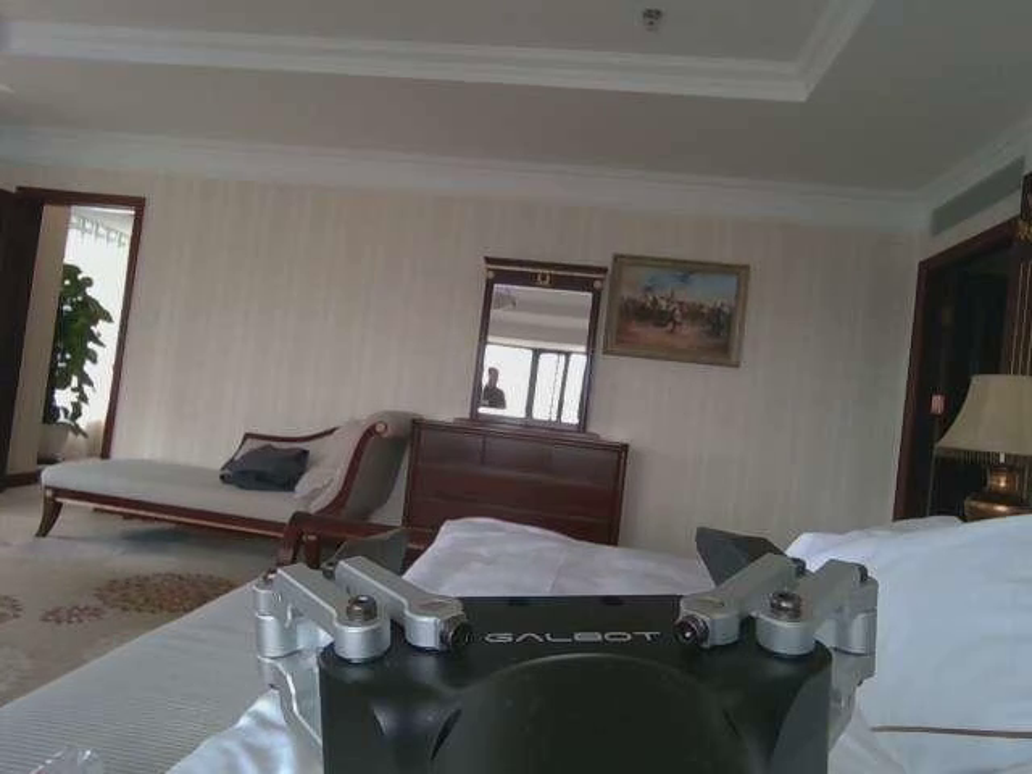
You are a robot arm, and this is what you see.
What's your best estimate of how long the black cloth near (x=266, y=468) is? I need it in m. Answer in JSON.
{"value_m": 0.44}
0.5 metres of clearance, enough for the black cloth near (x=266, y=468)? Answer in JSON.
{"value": true}
